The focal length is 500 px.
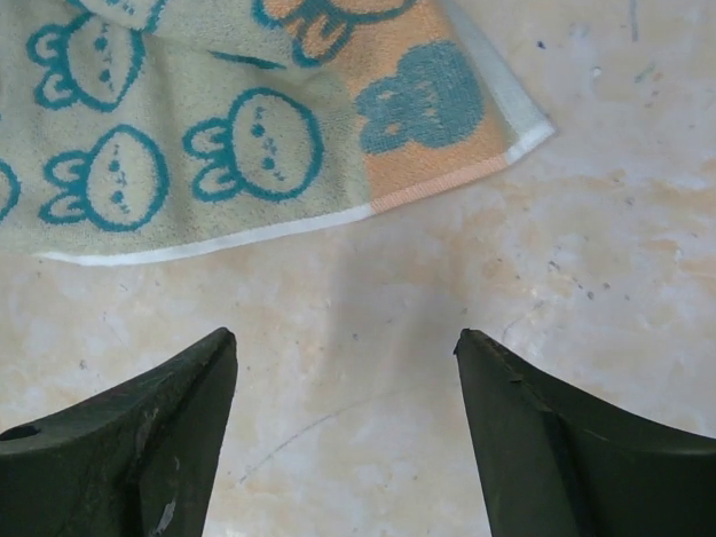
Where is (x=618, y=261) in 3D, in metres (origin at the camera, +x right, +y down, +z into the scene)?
(0.112, -0.003, 0.211)

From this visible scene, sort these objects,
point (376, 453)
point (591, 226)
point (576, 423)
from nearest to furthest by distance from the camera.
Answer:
point (576, 423) < point (591, 226) < point (376, 453)

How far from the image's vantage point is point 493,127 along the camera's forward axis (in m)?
0.213

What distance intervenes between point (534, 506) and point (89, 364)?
230 millimetres

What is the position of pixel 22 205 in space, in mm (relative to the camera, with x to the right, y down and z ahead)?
(-164, -31, 242)

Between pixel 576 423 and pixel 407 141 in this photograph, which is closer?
pixel 576 423

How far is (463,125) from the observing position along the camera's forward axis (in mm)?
214

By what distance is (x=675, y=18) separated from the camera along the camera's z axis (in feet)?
0.659

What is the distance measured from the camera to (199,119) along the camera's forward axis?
9.04 inches

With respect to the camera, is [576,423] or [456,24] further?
[456,24]

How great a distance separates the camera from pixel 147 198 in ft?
0.771

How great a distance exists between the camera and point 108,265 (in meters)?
0.242

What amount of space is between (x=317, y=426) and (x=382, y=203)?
109 millimetres

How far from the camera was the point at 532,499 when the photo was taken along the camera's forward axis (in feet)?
0.291

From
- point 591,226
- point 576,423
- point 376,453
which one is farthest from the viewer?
point 376,453

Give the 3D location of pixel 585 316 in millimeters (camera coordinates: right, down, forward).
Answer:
(100, 21, 214)

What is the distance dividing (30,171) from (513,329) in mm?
243

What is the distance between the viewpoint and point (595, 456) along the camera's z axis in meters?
0.065

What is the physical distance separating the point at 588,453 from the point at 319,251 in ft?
0.561

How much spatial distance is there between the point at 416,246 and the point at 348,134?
0.058 metres

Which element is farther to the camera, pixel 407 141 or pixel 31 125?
pixel 31 125

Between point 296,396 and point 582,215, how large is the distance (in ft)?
0.501

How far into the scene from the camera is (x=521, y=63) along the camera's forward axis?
8.26 inches
